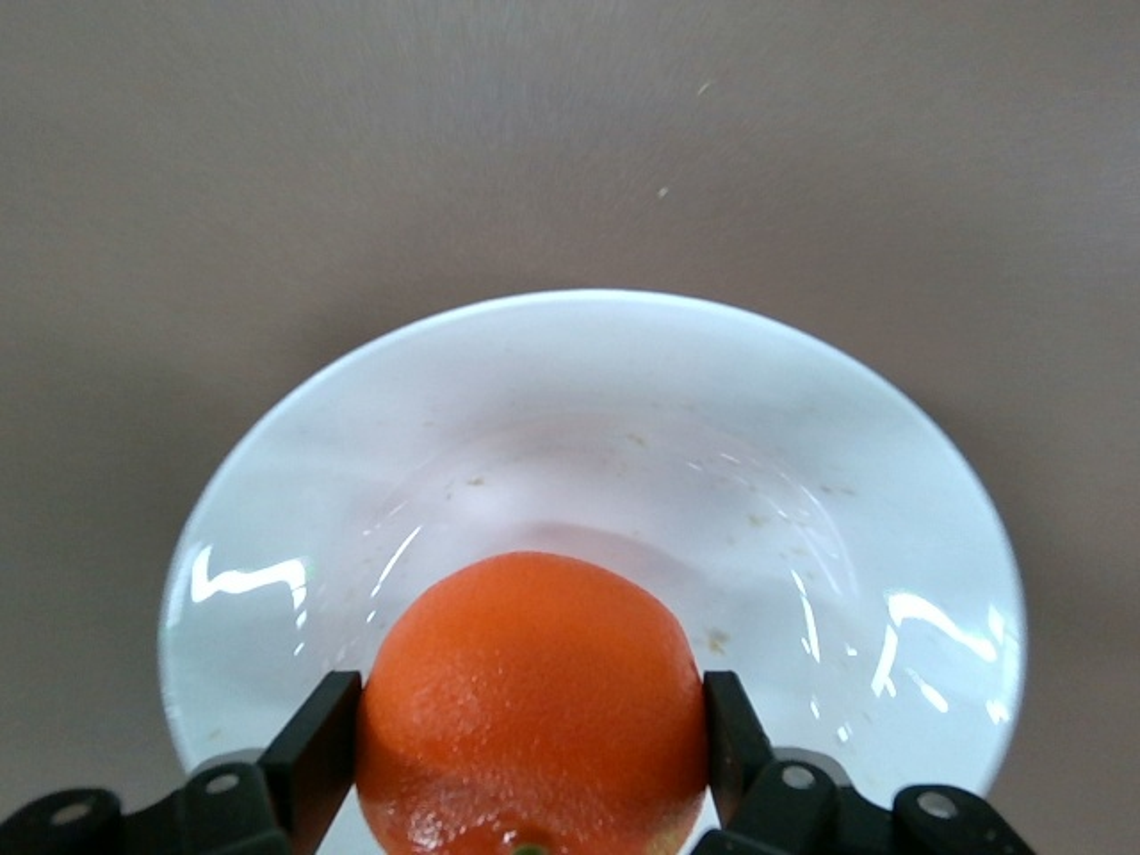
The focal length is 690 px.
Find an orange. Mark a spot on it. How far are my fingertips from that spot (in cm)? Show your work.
Where the fingertips would meet: pixel (532, 696), depth ≈ 16.4 cm
Orange: pixel (528, 699), depth ≈ 12.8 cm
Ahead = object depth − fingertip depth = 12.8 − 16.4 = -3.6 cm
Right of the fingertips ≈ 0.1 cm
Down from the fingertips ≈ -1.3 cm
Distance = √(ahead² + right² + down²) = √((-3.6)² + 0.1² + (-1.3)²) = 3.8 cm
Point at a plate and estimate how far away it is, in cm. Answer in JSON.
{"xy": [321, 462], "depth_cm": 17.4}
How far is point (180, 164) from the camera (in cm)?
17.2
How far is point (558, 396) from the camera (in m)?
0.18
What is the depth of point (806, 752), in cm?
13.6
